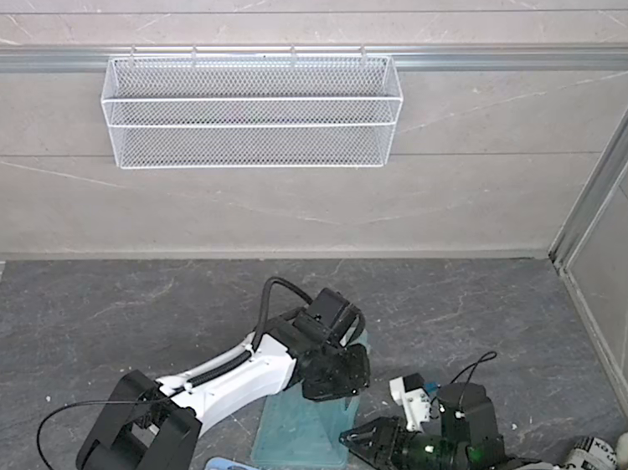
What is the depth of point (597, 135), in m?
1.060
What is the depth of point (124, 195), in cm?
116.4
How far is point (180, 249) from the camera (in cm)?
126.8
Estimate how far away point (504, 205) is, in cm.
118.6
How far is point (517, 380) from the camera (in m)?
1.050
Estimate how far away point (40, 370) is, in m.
1.062
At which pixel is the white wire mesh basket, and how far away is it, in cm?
(337, 120), 90.1 cm
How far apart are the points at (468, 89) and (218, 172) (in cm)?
44.2
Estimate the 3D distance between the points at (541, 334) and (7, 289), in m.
1.008
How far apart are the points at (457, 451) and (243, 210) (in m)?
0.634
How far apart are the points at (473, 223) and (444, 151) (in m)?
0.198
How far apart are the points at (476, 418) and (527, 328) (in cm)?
48.4
